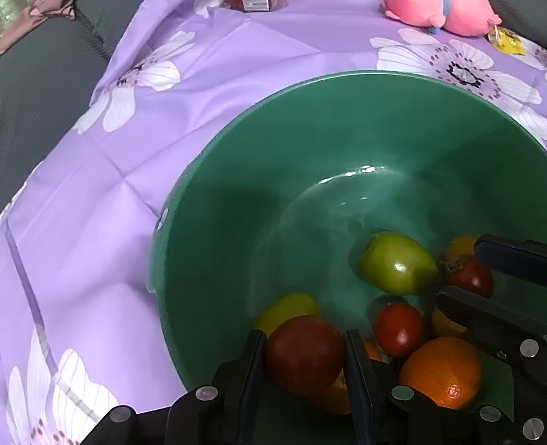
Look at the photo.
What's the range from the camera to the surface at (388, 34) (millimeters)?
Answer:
325 millimeters.
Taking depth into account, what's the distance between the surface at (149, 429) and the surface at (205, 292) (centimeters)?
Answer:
8.2 centimeters.
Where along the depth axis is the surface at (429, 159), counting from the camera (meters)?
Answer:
0.173 meters.
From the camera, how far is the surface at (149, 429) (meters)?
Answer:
0.061 meters.
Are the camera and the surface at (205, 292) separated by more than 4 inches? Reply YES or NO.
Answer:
YES.
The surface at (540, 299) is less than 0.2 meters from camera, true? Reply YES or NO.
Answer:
YES.
